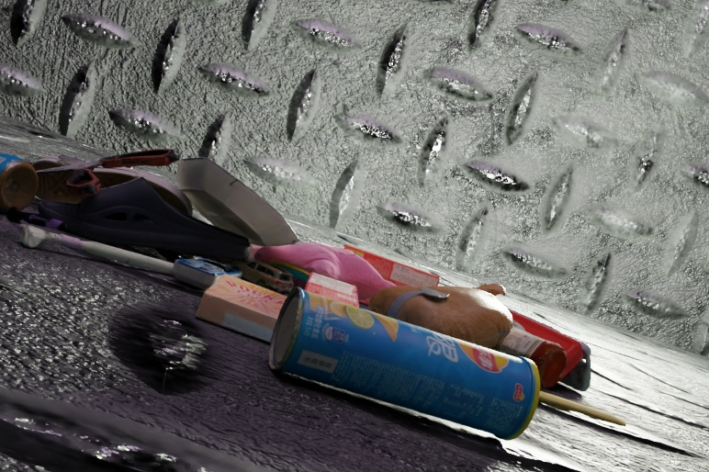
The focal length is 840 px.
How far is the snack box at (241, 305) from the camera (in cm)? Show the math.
Opposite edges: (203, 292), (277, 319)
Physical span parallel to the image plane ≈ 7.7 cm
Apparent span = √((277 − 203)² + (319 − 292)²) = 79 px
Distance = focal length × physical span ÷ apparent span = 840 × 7.7 ÷ 79 = 81.9 cm
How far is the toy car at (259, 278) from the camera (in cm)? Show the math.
Opposite edges: (232, 264), (294, 286)
Physical span parallel to the image plane ≈ 8.3 cm
Apparent span = √((294 − 232)² + (286 − 264)²) = 66 px
Distance = focal length × physical span ÷ apparent span = 840 × 8.3 ÷ 66 = 105.6 cm
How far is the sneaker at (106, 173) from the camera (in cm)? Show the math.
Opposite edges: (38, 187), (189, 202)
Physical span parallel to the image plane ≈ 21.2 cm
Apparent span = √((189 − 38)² + (202 − 187)²) = 152 px
Distance = focal length × physical span ÷ apparent span = 840 × 21.2 ÷ 152 = 117.2 cm
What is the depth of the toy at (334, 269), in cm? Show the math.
Opposite edges: (253, 245), (376, 293)
Physical span parallel to the image plane ≈ 18.1 cm
Apparent span = √((376 − 253)² + (293 − 245)²) = 132 px
Distance = focal length × physical span ÷ apparent span = 840 × 18.1 ÷ 132 = 115.2 cm
